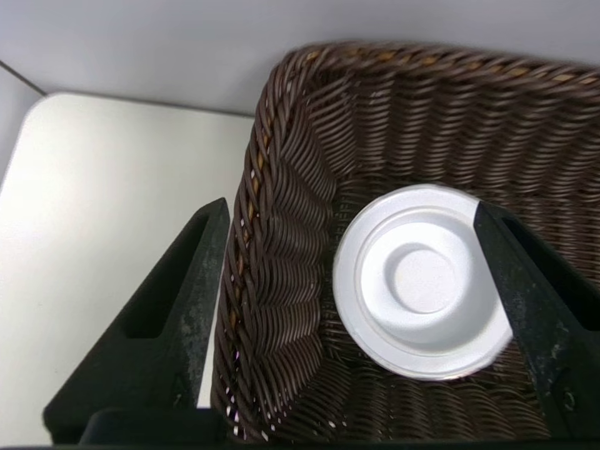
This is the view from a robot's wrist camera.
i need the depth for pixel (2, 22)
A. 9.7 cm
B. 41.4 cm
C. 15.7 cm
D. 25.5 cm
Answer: D. 25.5 cm
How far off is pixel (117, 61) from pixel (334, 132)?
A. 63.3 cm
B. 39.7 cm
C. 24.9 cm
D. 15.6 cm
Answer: D. 15.6 cm
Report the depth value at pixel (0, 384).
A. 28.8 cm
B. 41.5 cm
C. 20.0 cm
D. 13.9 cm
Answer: A. 28.8 cm
